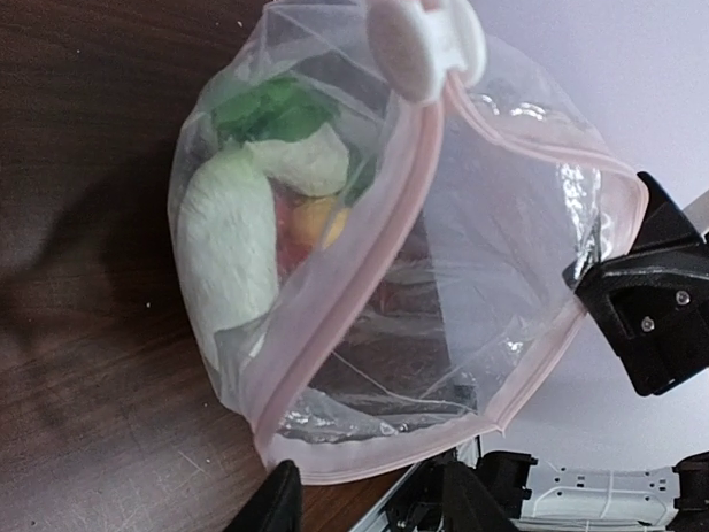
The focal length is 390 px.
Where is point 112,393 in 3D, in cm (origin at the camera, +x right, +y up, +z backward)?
(-15.2, -7.8, -20.0)

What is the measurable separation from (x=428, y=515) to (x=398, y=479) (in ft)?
0.32

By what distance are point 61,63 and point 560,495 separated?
61.5cm

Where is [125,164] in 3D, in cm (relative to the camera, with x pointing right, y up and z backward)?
(-15.9, 7.1, -23.2)

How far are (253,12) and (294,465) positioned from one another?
0.44 metres

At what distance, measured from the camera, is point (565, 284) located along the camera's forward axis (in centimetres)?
12.1

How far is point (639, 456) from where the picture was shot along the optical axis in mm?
485

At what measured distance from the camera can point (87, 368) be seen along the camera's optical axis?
190 mm

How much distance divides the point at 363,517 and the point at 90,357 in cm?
32.9

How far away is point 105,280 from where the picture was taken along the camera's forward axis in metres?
0.21

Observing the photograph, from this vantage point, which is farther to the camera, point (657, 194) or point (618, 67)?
point (618, 67)

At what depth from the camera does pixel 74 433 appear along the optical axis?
0.567 ft

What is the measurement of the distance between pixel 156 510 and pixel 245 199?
0.21 meters

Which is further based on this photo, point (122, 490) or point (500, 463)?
point (500, 463)

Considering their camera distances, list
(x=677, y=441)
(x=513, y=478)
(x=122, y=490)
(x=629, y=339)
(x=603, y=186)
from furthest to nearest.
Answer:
(x=677, y=441), (x=513, y=478), (x=122, y=490), (x=629, y=339), (x=603, y=186)

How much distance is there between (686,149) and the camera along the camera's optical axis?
41.4 centimetres

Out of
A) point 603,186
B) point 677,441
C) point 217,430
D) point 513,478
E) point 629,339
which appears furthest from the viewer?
point 677,441

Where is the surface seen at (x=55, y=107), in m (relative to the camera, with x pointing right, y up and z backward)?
(-0.198, 0.106, -0.189)

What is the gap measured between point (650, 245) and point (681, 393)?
561 millimetres

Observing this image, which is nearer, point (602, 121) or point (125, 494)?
point (125, 494)

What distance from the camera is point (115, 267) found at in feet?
0.72

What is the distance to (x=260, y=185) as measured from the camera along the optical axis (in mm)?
170

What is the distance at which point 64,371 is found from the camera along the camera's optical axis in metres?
0.18
